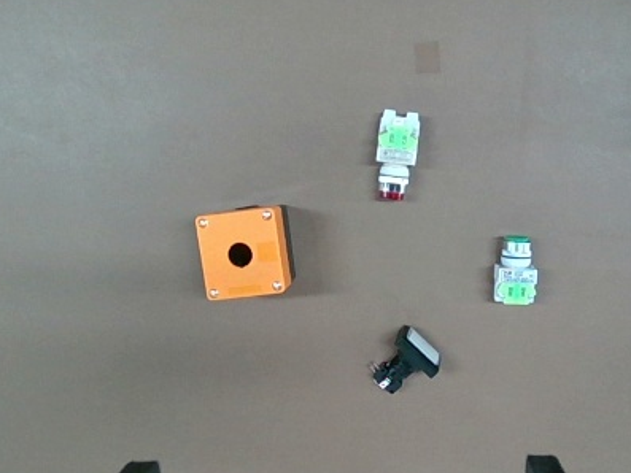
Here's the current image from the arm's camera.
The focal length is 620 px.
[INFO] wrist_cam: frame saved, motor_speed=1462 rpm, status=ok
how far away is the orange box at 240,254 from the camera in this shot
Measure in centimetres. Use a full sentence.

The estimated depth of the orange box at 240,254 from the camera is 56.0 cm.

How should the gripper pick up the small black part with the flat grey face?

Gently, by its black body

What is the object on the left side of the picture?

An orange box with a round hole

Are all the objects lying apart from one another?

Yes, none are touching

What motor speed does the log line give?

1462 rpm

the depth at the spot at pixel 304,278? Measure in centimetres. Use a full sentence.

The spot at pixel 304,278 is at a depth of 61.5 cm.

